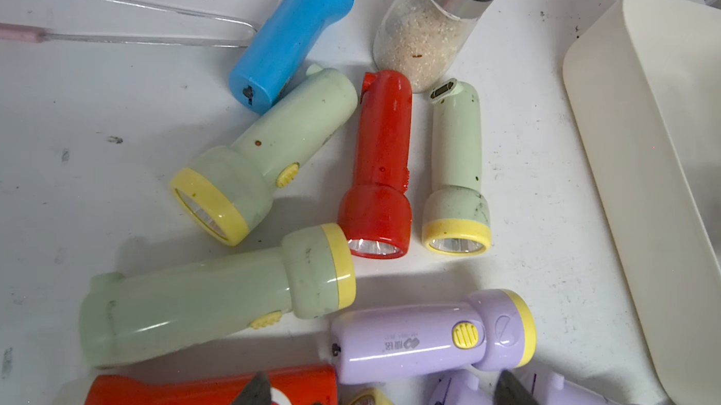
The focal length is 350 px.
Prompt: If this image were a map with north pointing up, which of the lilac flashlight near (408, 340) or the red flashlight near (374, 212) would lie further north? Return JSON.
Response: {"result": "the red flashlight"}

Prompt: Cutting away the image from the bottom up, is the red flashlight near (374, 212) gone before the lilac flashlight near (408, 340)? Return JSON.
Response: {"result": "no"}

